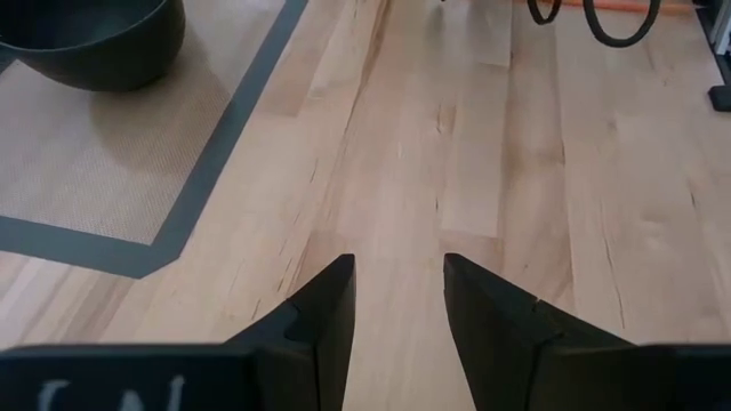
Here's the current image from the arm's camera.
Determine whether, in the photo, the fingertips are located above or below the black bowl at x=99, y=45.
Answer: below
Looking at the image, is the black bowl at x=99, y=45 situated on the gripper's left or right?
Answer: left
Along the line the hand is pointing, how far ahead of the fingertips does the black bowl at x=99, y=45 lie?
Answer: around 0.203 meters
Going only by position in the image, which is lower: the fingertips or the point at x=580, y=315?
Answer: the point at x=580, y=315
